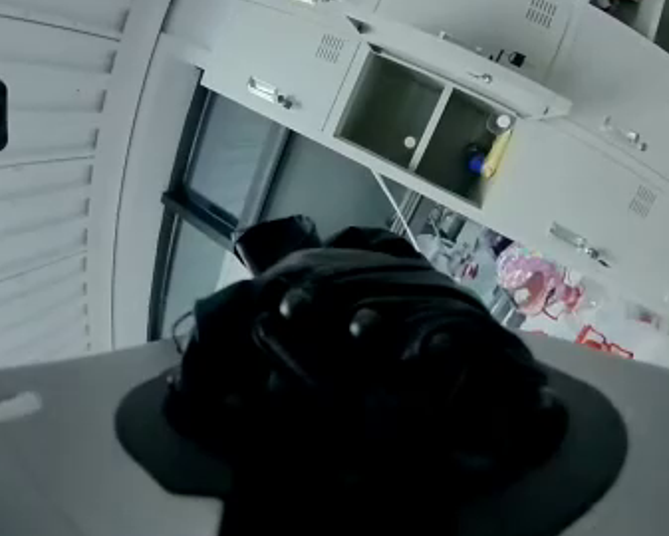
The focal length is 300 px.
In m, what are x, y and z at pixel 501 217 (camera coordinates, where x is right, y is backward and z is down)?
(0.397, -0.648, -0.105)

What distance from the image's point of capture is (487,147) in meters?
0.861

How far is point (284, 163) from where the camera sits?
162.7 centimetres

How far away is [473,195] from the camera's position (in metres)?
0.760

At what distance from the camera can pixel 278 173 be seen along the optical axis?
1658 millimetres

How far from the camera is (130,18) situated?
1.114 meters

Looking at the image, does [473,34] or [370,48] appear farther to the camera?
[370,48]

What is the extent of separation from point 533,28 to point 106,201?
230.1 centimetres

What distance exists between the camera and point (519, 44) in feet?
1.524

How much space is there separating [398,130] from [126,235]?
1.918 m

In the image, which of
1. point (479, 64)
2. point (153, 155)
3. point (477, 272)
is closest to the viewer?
point (479, 64)

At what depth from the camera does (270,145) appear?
4.947 ft

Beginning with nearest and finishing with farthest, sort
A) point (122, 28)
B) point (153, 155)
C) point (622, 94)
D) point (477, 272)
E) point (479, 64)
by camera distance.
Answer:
point (479, 64) → point (622, 94) → point (122, 28) → point (153, 155) → point (477, 272)

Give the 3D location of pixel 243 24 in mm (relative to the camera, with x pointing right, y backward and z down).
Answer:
(-285, -655, -666)

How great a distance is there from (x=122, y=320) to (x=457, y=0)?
2946 mm

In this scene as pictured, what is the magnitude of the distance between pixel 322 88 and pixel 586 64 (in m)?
0.654

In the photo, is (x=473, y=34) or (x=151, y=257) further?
(x=151, y=257)

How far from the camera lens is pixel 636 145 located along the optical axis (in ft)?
1.514

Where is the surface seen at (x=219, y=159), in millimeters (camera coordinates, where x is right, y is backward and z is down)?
(-764, -1811, -666)

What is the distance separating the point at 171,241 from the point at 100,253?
0.520 meters

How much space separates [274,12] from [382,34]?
1.297ft

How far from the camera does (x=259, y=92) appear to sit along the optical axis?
2.371ft

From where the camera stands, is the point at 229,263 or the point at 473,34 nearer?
the point at 473,34
